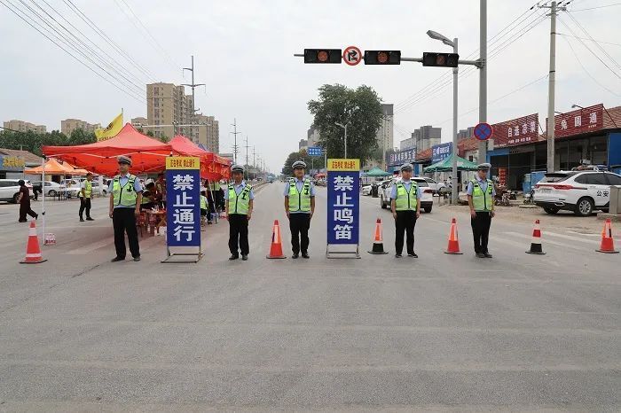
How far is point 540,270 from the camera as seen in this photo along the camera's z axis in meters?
8.81

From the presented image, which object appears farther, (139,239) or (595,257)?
(139,239)

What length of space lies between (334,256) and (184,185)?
3370mm

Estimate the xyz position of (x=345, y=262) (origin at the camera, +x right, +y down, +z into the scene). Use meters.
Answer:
(0.67, 1.08, 9.58)

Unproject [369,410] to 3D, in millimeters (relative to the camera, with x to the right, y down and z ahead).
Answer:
(420, 1457, 3547)

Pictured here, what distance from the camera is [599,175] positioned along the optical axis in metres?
19.2

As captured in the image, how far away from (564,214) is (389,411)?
19.4 meters

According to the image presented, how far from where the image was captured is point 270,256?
1005 centimetres

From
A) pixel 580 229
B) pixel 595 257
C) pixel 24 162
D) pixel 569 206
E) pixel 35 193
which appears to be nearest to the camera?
pixel 595 257

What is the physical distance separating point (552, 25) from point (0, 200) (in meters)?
36.5

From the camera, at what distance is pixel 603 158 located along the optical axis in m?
30.2

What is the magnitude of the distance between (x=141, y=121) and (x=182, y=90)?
12.2 metres

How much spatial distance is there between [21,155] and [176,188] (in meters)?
62.1

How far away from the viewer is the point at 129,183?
9.82 metres

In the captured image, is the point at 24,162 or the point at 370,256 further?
the point at 24,162

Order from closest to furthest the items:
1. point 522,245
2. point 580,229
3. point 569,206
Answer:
point 522,245 → point 580,229 → point 569,206

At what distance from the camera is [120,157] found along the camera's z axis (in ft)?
33.2

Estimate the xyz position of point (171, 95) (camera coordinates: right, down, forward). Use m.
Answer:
(-16.38, -13.13, 58.72)

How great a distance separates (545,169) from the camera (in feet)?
115

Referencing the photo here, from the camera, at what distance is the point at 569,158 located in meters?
33.7

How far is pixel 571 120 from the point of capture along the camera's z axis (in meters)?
30.0

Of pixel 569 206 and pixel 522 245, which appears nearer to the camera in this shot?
pixel 522 245

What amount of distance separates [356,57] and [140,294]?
41.0 feet
